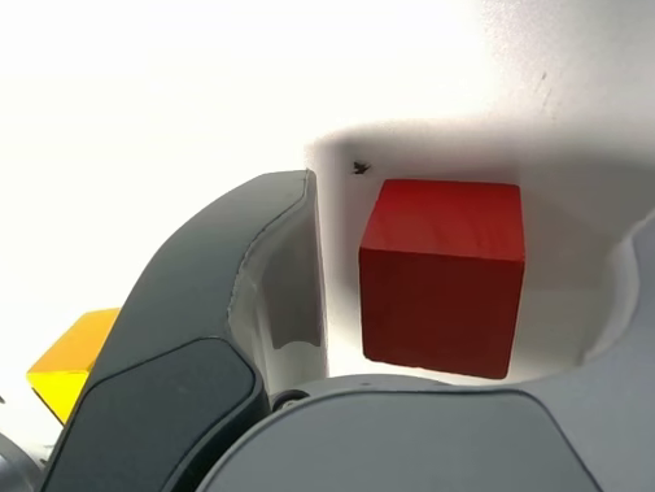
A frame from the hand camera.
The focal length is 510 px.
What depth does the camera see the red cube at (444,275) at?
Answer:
Somewhere near 122 millimeters.
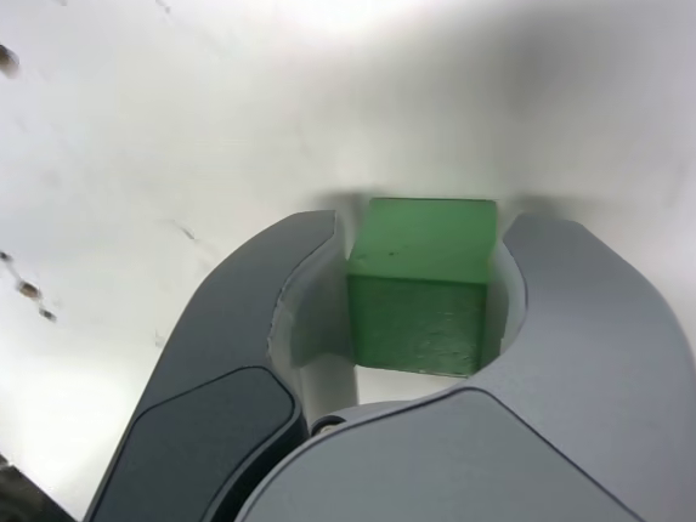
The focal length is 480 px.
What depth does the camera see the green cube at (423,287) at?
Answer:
Somewhere near 119 millimeters.
